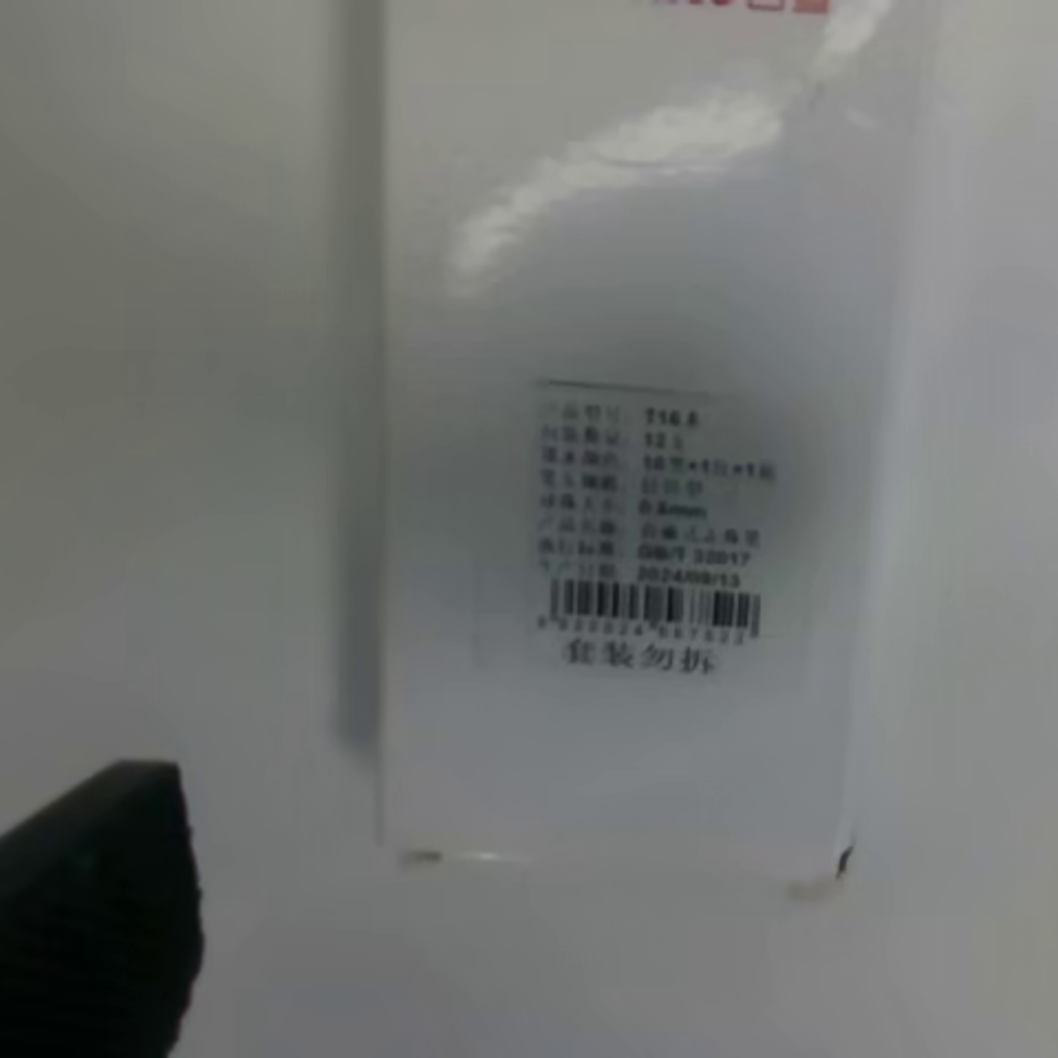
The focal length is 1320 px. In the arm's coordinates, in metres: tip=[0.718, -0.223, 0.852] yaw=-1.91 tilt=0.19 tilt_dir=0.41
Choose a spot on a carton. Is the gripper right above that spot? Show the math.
Carton: pixel (649, 486)
Going straight down, the gripper lands at: (785, 612)
Gap right in the image ≈ -0.019 m
Gap up in the image ≈ 0.019 m
Image right, in the arm's axes = (cos(yaw), sin(yaw)) = (cos(-1.91), sin(-1.91)) = (-0.333, -0.943)
Image up, in the arm's axes = (-sin(yaw), cos(yaw)) = (0.943, -0.333)
Move = gap right · image right + gap up · image up = -0.019 · (-0.333, -0.943) + 0.019 · (0.943, -0.333) = (0.024, 0.012) m
Goal = tip + move = (0.718, -0.223) + (0.024, 0.012) = (0.742, -0.211) m
Length of the move = √(0.024² + 0.012²) = 0.027 m
Lined up (within 0.02 m)? 0.027 ≥ 0.02, so no
